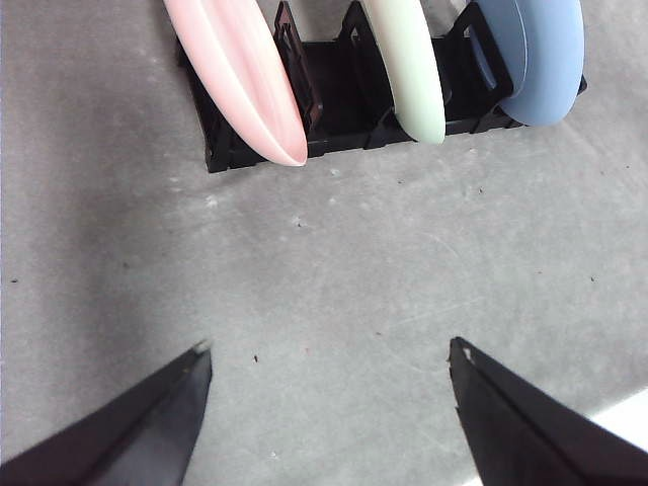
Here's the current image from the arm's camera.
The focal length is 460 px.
find the forward offset of the black rack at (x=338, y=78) from the fingertips along the gripper's pointing direction
Measure in cm. Just the number. Answer: 39.1
which way to nudge the arm for the blue plate at (x=539, y=34), left or right Answer: right
What translation, sideways and vertical only, points the jaws at the black rack, in cm? Just the number. Positive means left and up. Answer: [-0.6, 6.5]
How far from the camera would you say the blue plate at (x=539, y=34) is, in cm? Just the number. Answer: 38.8
